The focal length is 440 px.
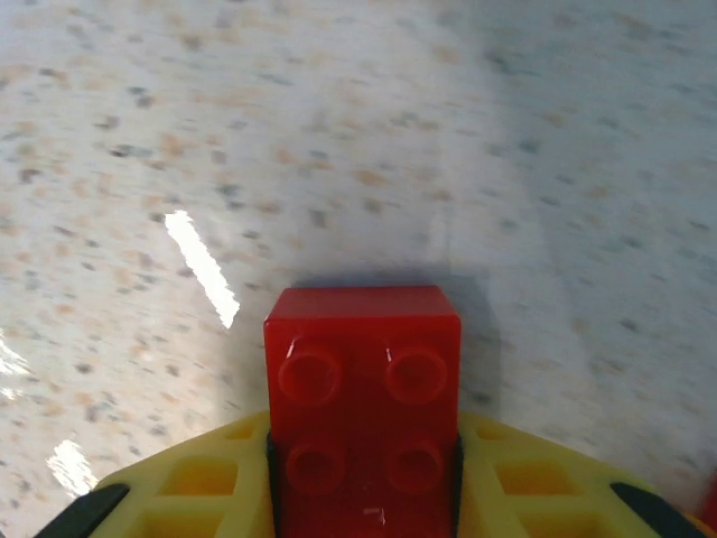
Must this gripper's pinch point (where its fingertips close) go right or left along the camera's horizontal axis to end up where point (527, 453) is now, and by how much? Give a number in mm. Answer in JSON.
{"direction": "right", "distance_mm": 26}

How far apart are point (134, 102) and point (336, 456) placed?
7.4 centimetres

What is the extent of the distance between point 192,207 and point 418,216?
0.04 metres

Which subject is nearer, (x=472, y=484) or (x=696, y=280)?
(x=472, y=484)

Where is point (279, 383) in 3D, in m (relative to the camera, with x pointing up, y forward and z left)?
(-0.019, 0.074, 0.014)

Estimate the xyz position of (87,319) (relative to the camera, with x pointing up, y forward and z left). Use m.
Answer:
(-0.010, 0.092, 0.057)

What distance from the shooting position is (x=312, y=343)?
0.239 feet

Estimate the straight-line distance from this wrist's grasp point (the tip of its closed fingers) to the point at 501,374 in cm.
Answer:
3.2

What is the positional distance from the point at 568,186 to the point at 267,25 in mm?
64

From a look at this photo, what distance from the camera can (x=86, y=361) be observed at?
94 mm

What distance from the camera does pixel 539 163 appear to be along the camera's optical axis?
0.08 meters

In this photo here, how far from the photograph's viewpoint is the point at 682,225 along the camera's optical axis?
8.7 centimetres

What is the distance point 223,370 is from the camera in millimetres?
94

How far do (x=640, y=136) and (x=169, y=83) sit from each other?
9.0 centimetres

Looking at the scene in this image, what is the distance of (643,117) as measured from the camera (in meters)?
0.08

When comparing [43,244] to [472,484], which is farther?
[43,244]

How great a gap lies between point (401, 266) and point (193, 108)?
5.0 cm

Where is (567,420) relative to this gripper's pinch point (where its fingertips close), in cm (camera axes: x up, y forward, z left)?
(0.2, 0.4, -4.5)

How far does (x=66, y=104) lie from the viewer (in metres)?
0.08

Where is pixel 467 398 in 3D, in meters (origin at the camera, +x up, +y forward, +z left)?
(-0.027, 0.096, -0.024)

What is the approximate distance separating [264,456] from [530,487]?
0.04 meters

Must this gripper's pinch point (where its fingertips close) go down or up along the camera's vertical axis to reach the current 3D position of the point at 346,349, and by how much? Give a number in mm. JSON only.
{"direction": "up", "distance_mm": 22}

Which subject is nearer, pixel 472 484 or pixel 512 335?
pixel 472 484

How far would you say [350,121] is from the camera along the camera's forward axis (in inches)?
3.25

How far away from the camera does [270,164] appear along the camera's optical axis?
0.277ft
